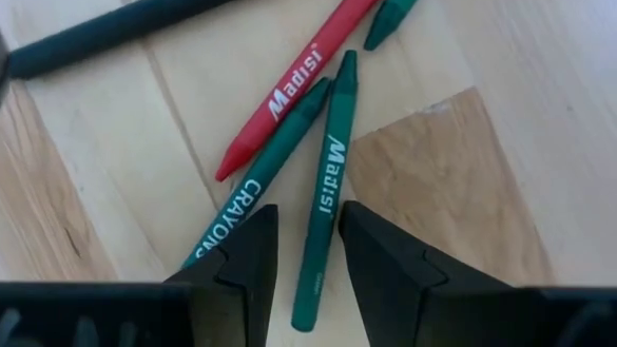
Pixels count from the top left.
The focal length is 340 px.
For a narrow frame that holds only half the photo, left or right, which half should go in so the black pen located at column 153, row 15 is included?
(a) left
(b) right
Answer: a
After rotating the image 180 degrees, does the red crayon located at column 295, row 83 appear to the left of the black pen located at column 153, row 15?
(a) yes
(b) no
Answer: a
If detections are sorted by top-left-origin y in ascending order, which comes first, the red crayon located at column 295, row 83 or the black pen located at column 153, row 15?
(a) the red crayon
(b) the black pen
Answer: b
